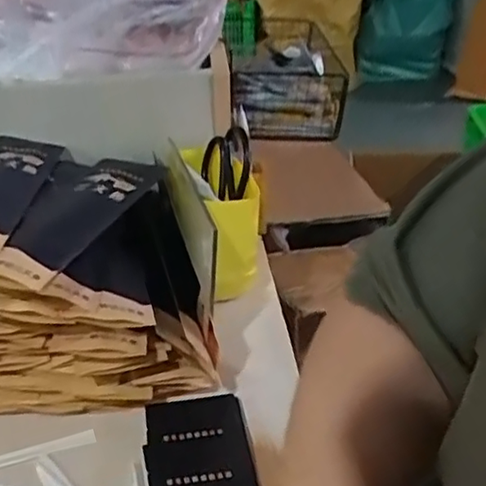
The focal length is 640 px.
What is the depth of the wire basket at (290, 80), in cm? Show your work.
Opposite edges: (290, 19), (290, 140)
Real span ≈ 16.6 cm
Span in the image = 140 − 19 = 121 px
Distance from the camera = focal length × real span ÷ span in the image = 640 × 16.6 ÷ 121 = 87.8 cm
